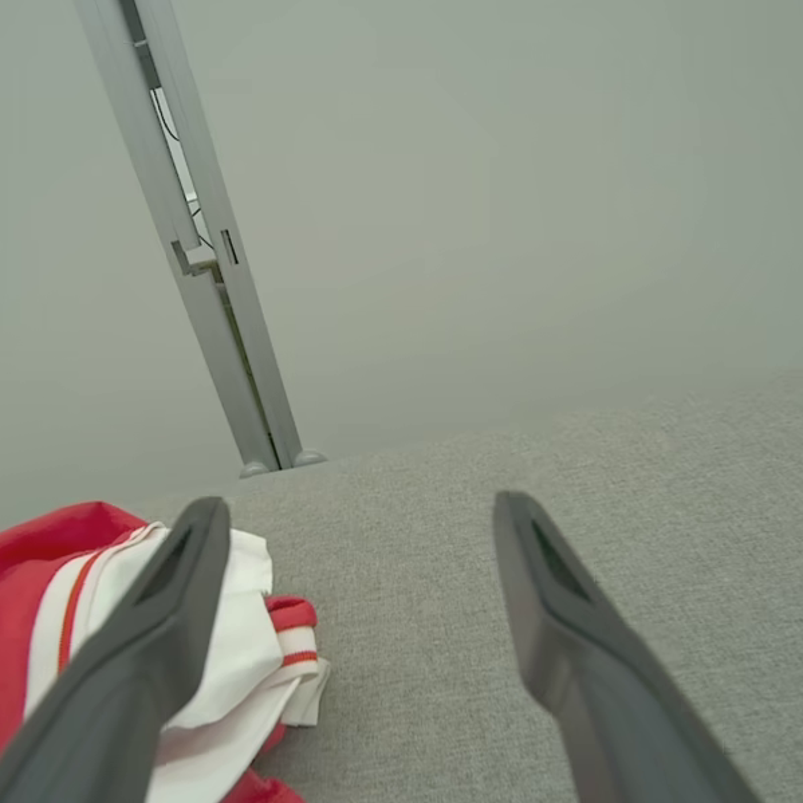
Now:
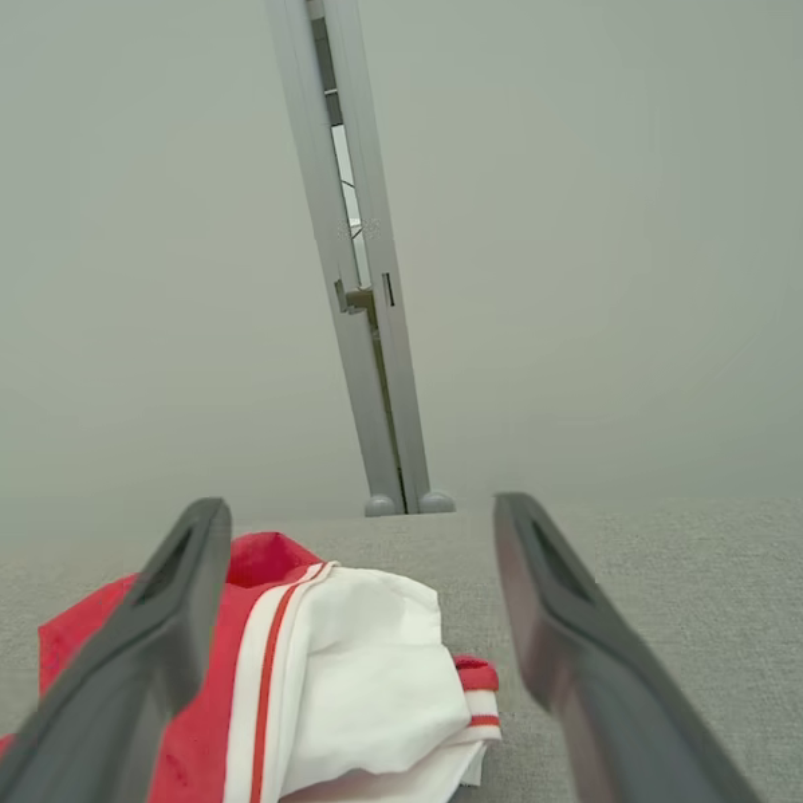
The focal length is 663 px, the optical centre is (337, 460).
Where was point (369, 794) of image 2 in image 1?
[193, 750]
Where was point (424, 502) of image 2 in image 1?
[296, 462]
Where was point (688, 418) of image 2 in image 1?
[536, 351]
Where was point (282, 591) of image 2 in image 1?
[87, 558]
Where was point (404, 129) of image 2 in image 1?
[224, 77]
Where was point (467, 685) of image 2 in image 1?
[280, 625]
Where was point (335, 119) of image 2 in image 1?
[152, 79]
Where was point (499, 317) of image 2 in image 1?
[346, 267]
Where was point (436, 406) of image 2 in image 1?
[296, 365]
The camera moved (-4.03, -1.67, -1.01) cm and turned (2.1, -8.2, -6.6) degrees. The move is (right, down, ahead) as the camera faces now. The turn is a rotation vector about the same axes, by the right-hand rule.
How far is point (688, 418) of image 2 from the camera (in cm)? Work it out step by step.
Match in image 1: (536, 351)
Lens distortion: small
Corrected for the turn = (536, 351) rotated by (-2.1, 8.2, 6.6) degrees = (654, 401)
Parallax in x = 654 - 688 = -34 px
Pixels from centre = 654 - 337 = 317 px
Depth = (focal length × move right - pixels from centre × move ahead) / parallax = (663 × (-4.03) - 317 × (-1.01)) / (-34) = (-2671.89 - (-320.17)) / (-34) = -2351.72 / (-34) = 69.2 cm
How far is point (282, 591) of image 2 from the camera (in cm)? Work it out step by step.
Match in image 1: (87, 558)
Lens distortion: small
Corrected for the turn = (87, 558) rotated by (-2.1, 8.2, 6.6) degrees = (179, 555)
Parallax in x = 179 - 282 = -103 px
Pixels from centre = 179 - 337 = -158 px
Depth = (focal length × move right - pixels from centre × move ahead) / parallax = (663 × (-4.03) - (-158) × (-1.01)) / (-103) = (-2671.89 - 159.58) / (-103) = -2831.47 / (-103) = 27.5 cm
